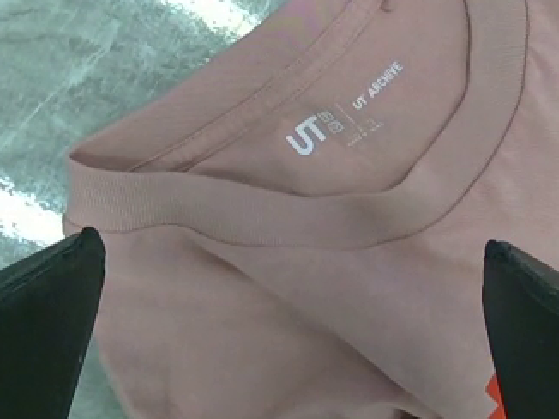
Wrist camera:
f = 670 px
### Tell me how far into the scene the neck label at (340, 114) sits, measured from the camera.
25cm

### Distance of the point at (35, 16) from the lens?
23cm

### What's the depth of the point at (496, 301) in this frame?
14cm

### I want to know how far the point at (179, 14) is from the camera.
24cm

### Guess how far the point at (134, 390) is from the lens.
26cm

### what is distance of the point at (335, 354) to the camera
27cm

